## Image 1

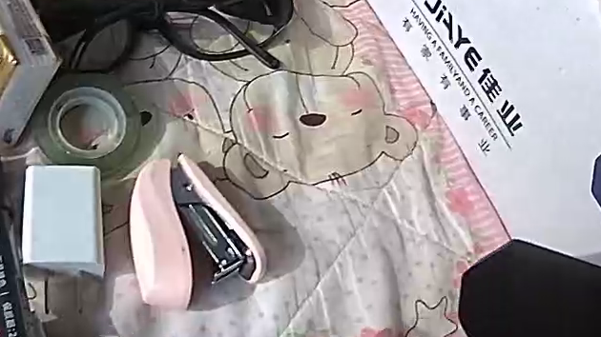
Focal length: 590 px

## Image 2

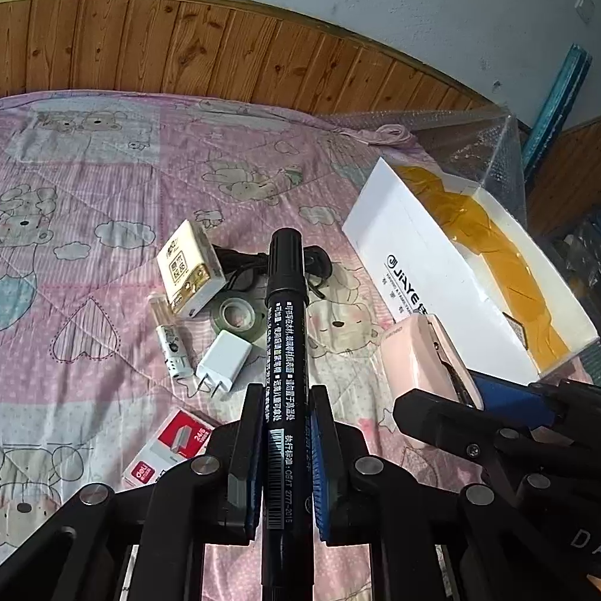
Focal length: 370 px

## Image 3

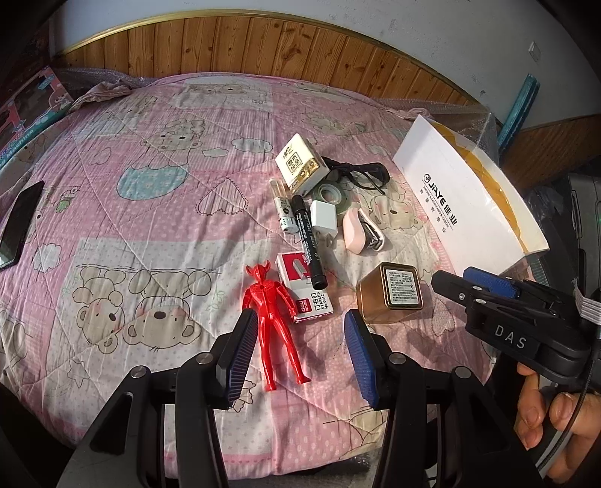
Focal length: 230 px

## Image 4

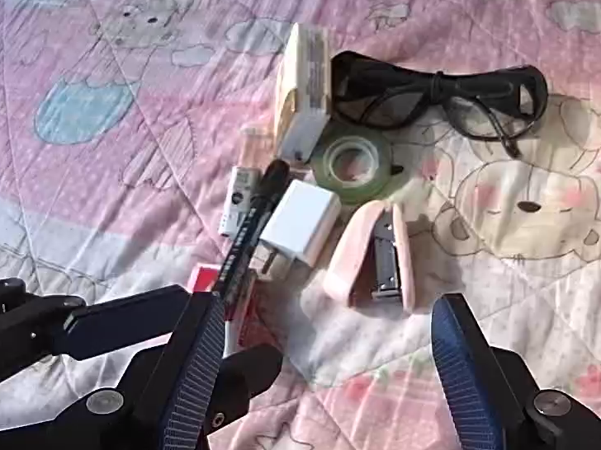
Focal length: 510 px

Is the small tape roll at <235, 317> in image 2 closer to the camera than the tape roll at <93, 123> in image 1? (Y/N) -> N
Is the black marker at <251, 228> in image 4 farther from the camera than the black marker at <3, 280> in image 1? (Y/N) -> Y
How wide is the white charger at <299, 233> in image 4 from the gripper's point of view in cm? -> 3.4
